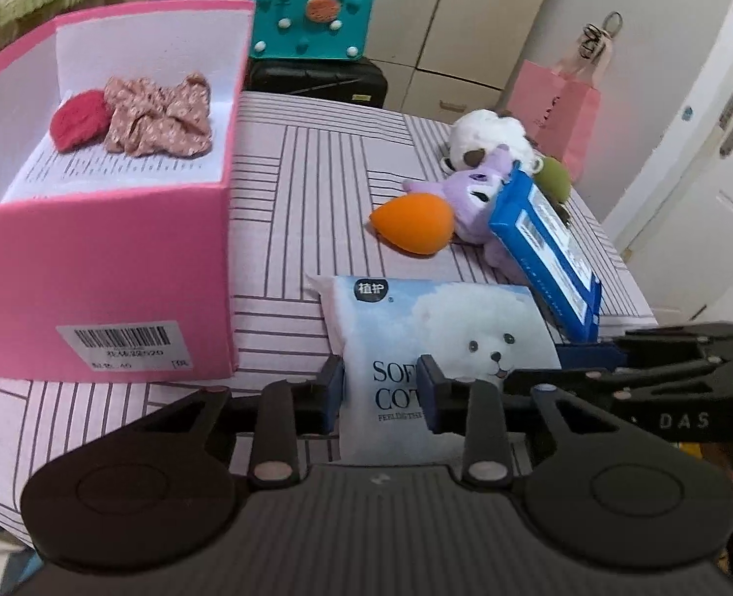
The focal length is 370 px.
Operator: What is the depth value of the spot at 67,268 (cm)?
Robot: around 7.9 cm
Operator: What's the depth to the spot at 274,88 (cm)?
Robot: around 75.2 cm
Operator: How far is it from the spot at 250,336 over to the spot at 551,140 (cm)?
Robot: around 92.8 cm
Operator: Figure out whether the spot at 551,140 or the spot at 435,96 is nearer the camera.
Robot: the spot at 551,140
Operator: What's the depth of the spot at 458,371 in this frame (cm)?
Robot: around 17.3 cm
